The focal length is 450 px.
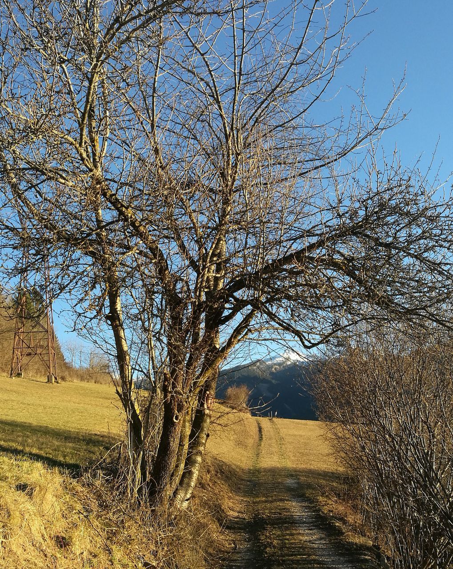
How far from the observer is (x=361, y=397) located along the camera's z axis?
284 inches

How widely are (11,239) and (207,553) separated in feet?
21.9

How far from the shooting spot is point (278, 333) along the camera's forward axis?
7.05 metres

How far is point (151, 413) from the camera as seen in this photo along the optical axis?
7129mm

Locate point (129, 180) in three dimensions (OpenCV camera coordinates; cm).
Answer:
(-137, -146, 630)

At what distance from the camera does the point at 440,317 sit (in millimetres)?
6633

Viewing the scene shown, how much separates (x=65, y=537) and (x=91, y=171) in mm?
4558

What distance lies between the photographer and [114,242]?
6.04 meters

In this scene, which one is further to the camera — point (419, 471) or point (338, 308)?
point (338, 308)

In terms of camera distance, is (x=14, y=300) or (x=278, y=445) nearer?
(x=14, y=300)

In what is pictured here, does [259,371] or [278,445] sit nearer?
[259,371]

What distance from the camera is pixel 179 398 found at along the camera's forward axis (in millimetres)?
6844

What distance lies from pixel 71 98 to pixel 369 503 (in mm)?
8679

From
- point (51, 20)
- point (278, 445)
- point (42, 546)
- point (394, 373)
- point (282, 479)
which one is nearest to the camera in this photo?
point (42, 546)

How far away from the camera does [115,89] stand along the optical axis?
6.92m

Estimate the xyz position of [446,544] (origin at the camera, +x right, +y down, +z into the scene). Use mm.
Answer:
(2618, 3096, 5336)

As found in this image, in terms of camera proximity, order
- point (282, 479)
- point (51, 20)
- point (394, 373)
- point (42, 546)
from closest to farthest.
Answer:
1. point (42, 546)
2. point (51, 20)
3. point (394, 373)
4. point (282, 479)

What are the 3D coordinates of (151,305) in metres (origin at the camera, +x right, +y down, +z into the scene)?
(-1.07, 0.30, 6.39)

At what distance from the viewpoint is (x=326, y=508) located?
543 inches

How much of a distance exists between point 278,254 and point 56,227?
2952 millimetres

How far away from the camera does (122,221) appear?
6371 millimetres

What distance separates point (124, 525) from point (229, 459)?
644 inches

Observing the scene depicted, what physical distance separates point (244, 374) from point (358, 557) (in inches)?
175
